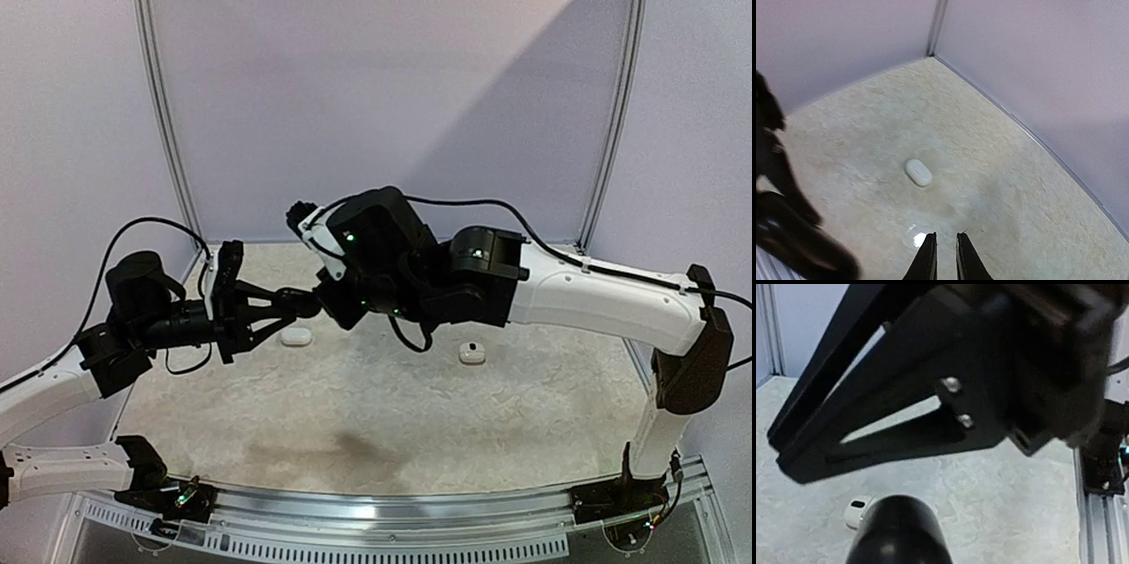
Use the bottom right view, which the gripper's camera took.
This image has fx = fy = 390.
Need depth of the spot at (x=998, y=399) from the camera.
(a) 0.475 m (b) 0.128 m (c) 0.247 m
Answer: (b) 0.128 m
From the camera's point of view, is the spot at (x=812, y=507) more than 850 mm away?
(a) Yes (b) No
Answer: (b) No
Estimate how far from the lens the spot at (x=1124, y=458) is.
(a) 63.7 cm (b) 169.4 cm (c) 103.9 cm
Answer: (a) 63.7 cm
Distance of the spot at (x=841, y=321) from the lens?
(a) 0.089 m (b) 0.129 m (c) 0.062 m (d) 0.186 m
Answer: (b) 0.129 m
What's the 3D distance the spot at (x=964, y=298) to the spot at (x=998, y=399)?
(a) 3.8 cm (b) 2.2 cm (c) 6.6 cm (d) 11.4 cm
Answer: (a) 3.8 cm
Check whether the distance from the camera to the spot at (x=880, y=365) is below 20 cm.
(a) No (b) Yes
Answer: (b) Yes
